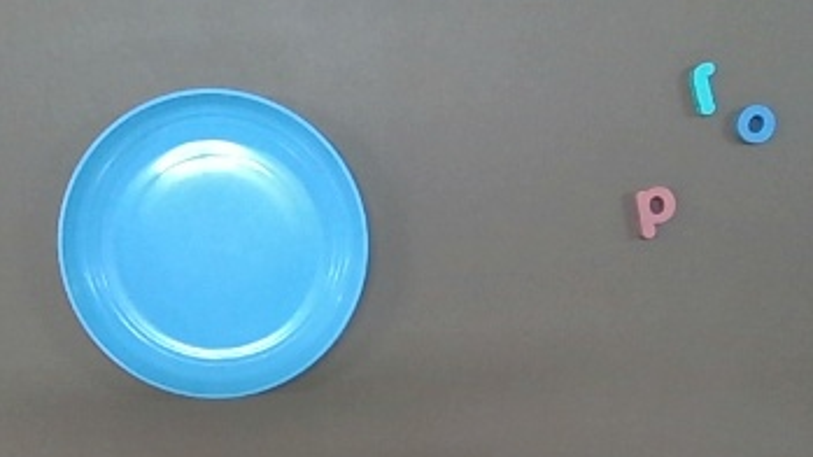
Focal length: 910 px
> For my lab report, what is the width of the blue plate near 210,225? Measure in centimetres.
Approx. 20cm.
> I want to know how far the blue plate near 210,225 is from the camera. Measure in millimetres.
Approx. 595mm.
